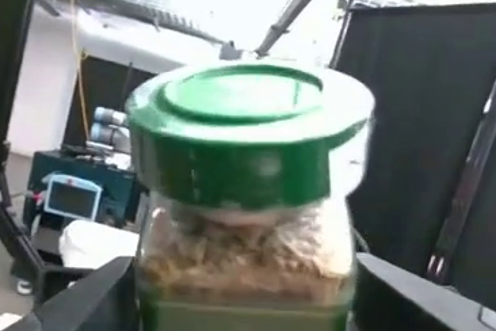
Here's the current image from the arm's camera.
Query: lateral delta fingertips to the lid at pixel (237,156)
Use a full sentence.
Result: Measured sideways from the fingers, the position of the lid at pixel (237,156) is 3 millimeters to the left.
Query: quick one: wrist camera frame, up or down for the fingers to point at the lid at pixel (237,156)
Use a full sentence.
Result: Judging by the wrist camera, the tool tip reaches alignment with the lid at pixel (237,156) by moving up.
